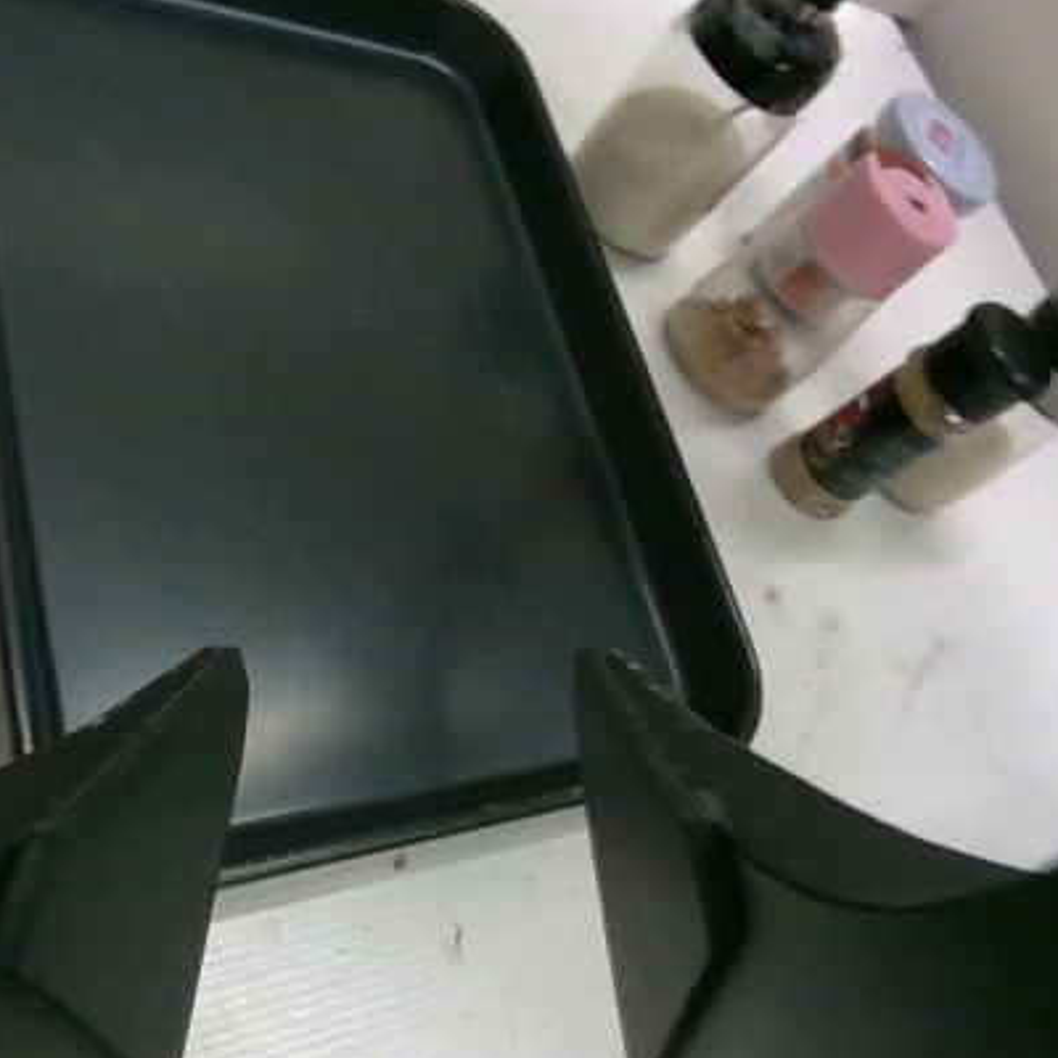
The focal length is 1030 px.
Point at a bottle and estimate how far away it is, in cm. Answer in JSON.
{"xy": [749, 54], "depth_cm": 37.5}
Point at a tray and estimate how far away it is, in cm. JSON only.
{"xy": [313, 403], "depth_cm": 34.1}
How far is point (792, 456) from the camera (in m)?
0.438
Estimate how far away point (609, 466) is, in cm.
39.4
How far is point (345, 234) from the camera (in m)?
0.381
